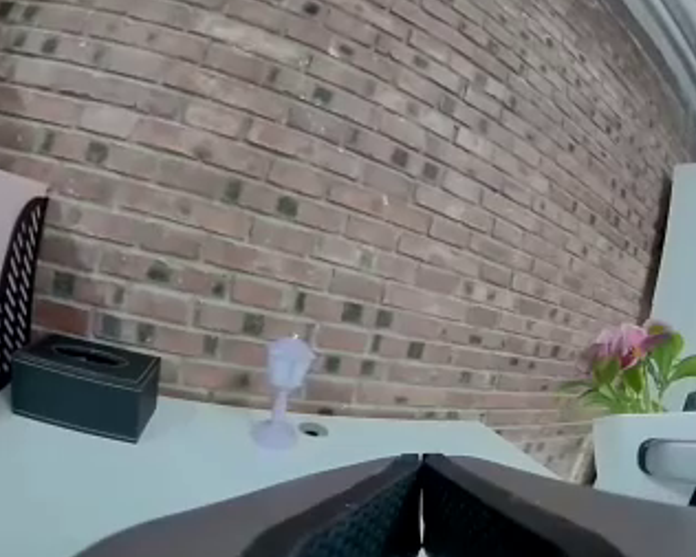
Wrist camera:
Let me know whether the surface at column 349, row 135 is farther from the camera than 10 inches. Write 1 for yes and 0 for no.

1

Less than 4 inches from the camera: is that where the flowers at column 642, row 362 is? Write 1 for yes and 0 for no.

0

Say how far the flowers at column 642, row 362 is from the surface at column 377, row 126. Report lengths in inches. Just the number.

25.8

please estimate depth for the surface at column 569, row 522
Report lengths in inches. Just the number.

2.1

